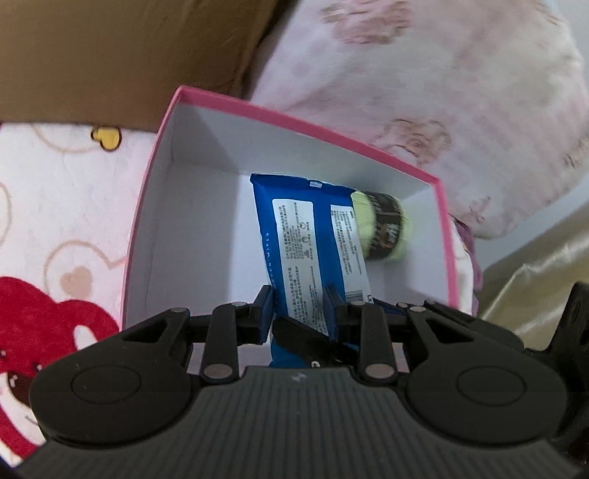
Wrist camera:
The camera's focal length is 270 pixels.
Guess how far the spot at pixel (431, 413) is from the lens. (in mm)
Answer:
46 millimeters, roughly.
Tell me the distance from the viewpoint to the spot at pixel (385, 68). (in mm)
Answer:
Its depth is about 196 millimeters.
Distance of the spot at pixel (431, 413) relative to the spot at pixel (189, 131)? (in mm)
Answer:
270 millimeters or so.
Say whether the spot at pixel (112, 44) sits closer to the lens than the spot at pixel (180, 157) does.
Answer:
yes
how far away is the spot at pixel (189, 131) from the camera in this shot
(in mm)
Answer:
Roughly 233 millimeters from the viewpoint.
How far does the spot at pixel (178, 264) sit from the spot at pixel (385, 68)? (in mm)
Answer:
It comes to 262 millimeters.
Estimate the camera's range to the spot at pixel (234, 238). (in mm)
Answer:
The depth is 286 millimeters.
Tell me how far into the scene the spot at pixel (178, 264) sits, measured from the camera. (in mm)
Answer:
251 millimeters.
